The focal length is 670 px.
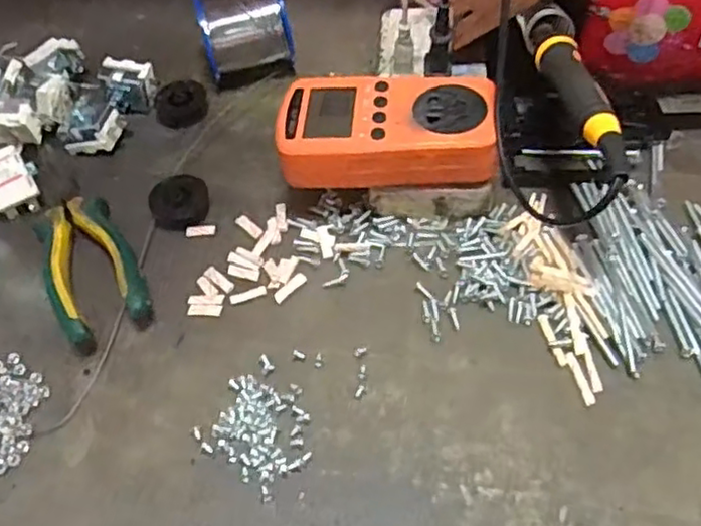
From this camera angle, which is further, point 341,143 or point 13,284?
point 13,284

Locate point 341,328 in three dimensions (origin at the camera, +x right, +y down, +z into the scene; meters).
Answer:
(-0.005, 0.037, 0.379)

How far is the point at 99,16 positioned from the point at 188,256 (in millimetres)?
304

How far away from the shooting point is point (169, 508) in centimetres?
32.7

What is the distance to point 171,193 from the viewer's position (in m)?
0.437

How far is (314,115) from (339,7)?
0.269m

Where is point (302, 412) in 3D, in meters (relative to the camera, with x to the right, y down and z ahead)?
(-0.025, 0.078, 0.348)

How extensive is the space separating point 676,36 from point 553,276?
19.4 centimetres

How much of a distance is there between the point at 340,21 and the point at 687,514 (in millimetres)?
464

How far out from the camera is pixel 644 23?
43.7 centimetres

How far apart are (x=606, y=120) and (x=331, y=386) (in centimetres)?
19.6

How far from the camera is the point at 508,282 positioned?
385mm

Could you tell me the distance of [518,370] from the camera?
35.5 centimetres

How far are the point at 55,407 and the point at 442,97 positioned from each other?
0.917ft

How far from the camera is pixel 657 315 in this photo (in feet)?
1.195

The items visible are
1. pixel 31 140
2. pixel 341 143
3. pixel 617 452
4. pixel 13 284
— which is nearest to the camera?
pixel 617 452

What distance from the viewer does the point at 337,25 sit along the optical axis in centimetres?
58.3

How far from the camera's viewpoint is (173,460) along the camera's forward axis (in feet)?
1.122

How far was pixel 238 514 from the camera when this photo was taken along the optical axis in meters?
0.321

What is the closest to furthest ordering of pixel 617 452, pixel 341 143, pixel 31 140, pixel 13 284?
pixel 617 452, pixel 341 143, pixel 13 284, pixel 31 140

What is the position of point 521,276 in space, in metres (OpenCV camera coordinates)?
(0.099, 0.008, 0.385)

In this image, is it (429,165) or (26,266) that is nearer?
(429,165)

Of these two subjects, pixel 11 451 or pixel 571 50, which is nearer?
pixel 11 451
